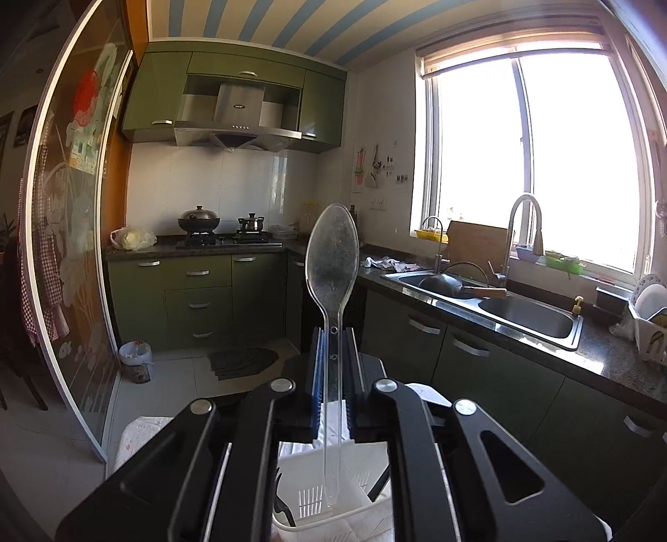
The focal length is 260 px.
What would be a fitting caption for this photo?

A gripper holds up a spoon in a kitchen with green cabinets.

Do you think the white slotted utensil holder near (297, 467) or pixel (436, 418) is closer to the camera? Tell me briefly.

Pixel (436, 418), it seems.

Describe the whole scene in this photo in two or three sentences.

A black gripper holds a spoon upright above a white basket in a kitchen with green cabinets and dark countertops. Pots sit on a stove under a metal range hood at the back, and a double sink is below a bright window on the right. A glass door with a decorated panel stands on the left.

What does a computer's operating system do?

It manages the computer's hardware and lets other programs run on it.

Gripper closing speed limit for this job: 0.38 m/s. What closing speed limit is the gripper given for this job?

0.38 m/s

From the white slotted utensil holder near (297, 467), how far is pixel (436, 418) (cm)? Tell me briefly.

Looks like 14.8 cm.

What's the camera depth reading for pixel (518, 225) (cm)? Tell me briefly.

Around 102.4 cm.

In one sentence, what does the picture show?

The picture shows a kitchen seen from behind a black gripper that is holding a spoon over a white basket.

